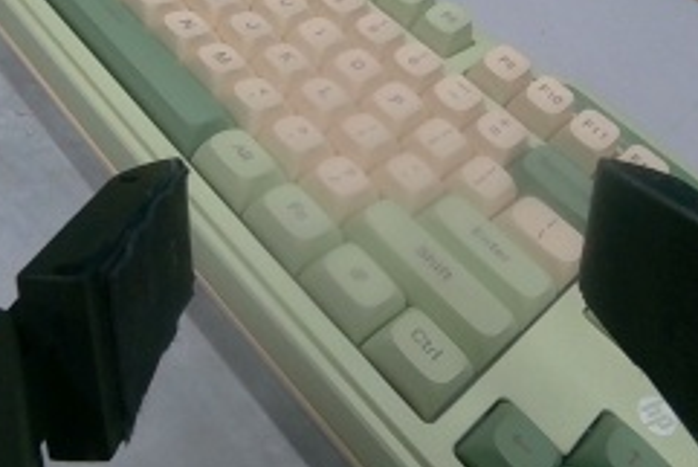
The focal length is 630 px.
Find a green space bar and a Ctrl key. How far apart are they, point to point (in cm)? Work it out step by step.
Green space bar: at (178, 102), depth ≈ 18.1 cm
Ctrl key: at (412, 352), depth ≈ 14.5 cm
Gap in the image plane ≈ 8.8 cm
Depth gap = 18.1 - 14.5 = 3.6 cm
Straight-line distance = √(gap in the image plane² + depth gap²) = √(8.8² + 3.6²) = 9.5 cm
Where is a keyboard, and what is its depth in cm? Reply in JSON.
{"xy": [233, 39], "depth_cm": 20.9}
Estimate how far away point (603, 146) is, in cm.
20.2
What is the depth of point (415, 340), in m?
0.148
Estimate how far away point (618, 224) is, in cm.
9.3
